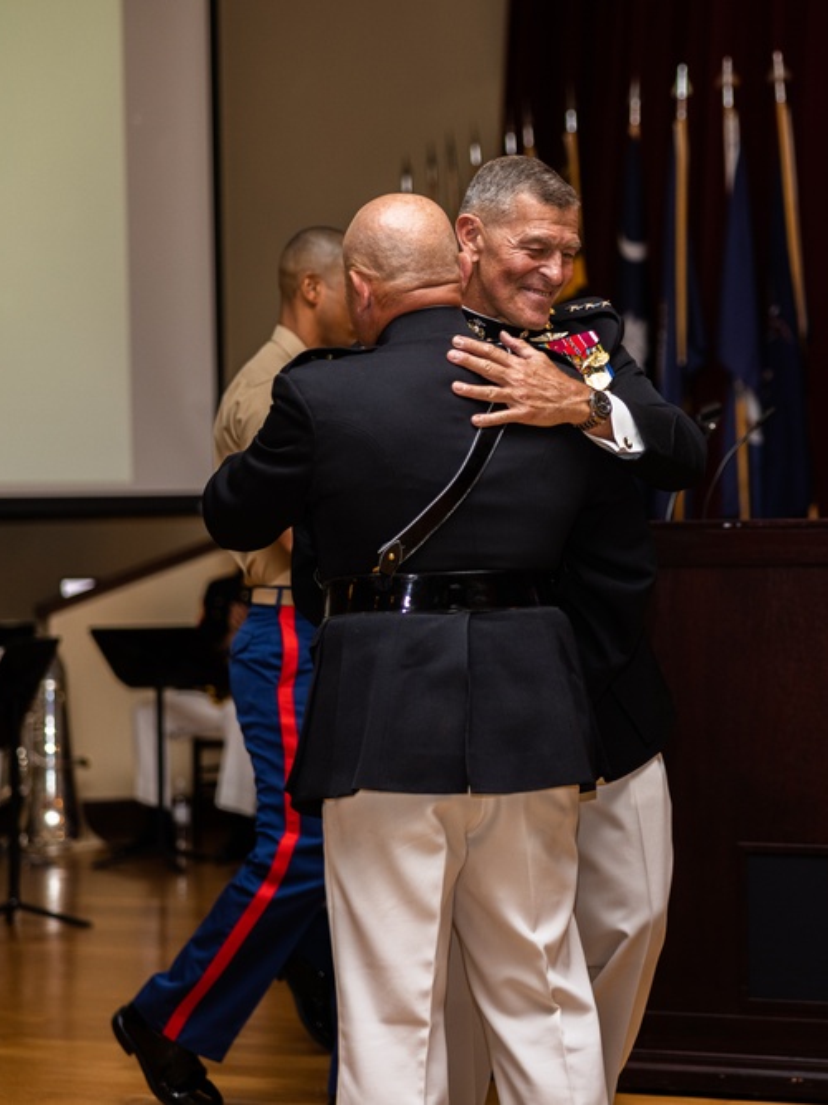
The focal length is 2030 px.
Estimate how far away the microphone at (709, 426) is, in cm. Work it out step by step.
Opposite edges: (722, 402), (663, 520)
True size across the line of sight ≈ 20.7 cm
Apparent size = √((722 − 663)² + (520 − 402)²) = 132 px
Depth = focal length × true size / apparent size = 2030 × 20.7 / 132 = 318.3 cm
